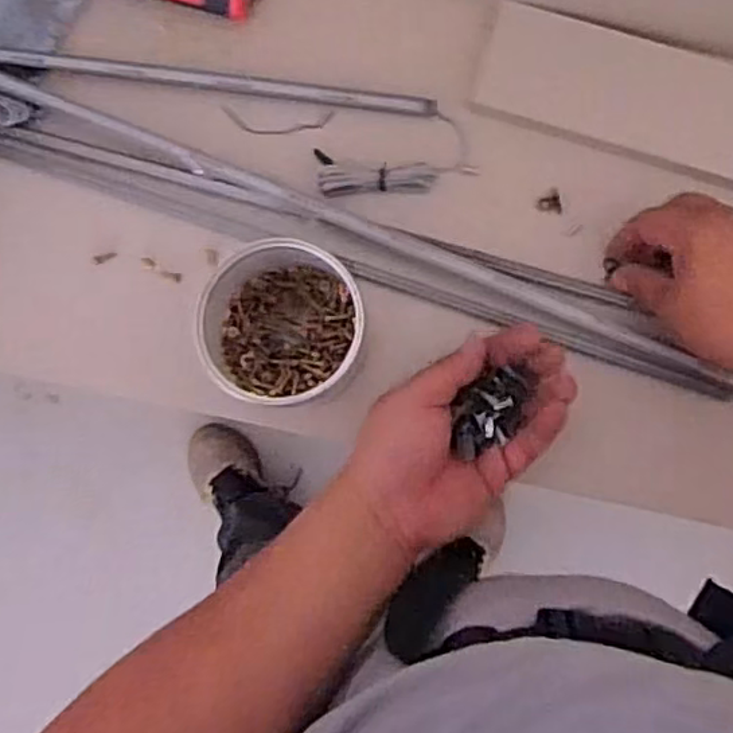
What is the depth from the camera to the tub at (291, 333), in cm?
51.2
